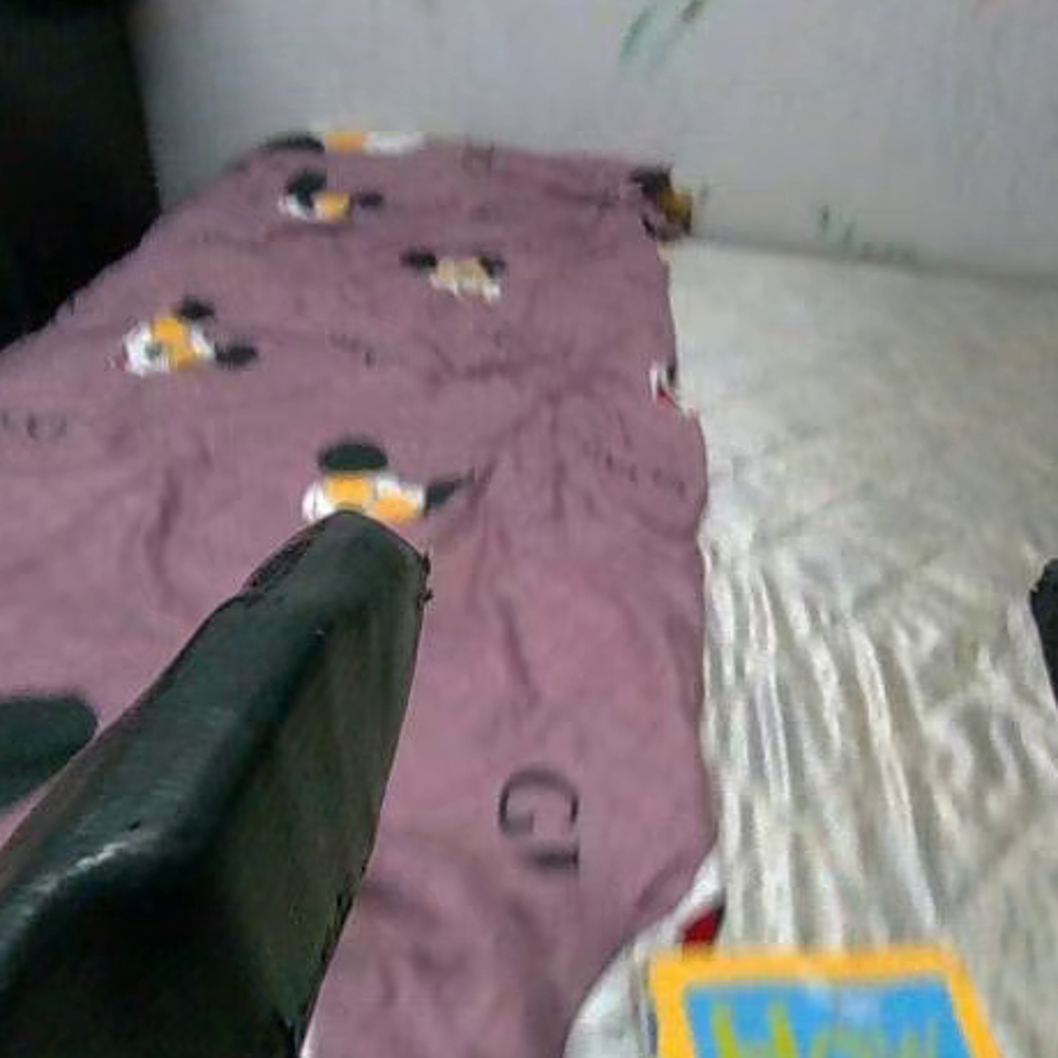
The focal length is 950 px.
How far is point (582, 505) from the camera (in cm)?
74.9
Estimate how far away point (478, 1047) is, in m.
0.336
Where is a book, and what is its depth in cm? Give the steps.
Pixel: (830, 1026)
Opposite edges: (655, 1017), (990, 1017)
Size in pixels = 990 - 655 = 335 px
Actual size: about 16.5 cm
Depth = focal length * actual size / size in pixels = 950 * 16.5 / 335 = 46.8 cm
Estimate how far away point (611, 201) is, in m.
1.316
